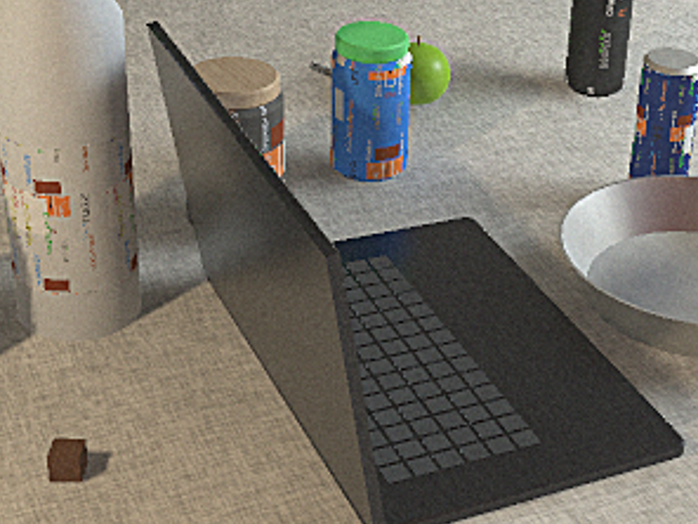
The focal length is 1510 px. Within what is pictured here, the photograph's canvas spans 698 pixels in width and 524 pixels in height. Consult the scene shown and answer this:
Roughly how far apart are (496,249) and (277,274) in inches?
12.75

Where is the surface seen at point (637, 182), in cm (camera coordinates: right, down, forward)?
(24.5, -6.8, 127.2)

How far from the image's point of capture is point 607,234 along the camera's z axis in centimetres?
125.5

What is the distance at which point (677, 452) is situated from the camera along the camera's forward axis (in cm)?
101.1

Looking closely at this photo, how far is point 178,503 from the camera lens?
3.209 ft

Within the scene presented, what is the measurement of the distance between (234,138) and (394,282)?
0.281 metres

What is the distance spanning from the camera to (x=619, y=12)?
147.1cm

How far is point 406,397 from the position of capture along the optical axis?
1.054 m

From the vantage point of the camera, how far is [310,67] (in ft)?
5.095

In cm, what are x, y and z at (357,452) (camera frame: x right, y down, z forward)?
(0.5, 11.2, 90.5)

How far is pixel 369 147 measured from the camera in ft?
4.361

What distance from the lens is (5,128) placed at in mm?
1063

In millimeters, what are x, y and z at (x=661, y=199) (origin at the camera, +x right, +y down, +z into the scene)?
(267, -54, 1277)

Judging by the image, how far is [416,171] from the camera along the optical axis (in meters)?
1.374
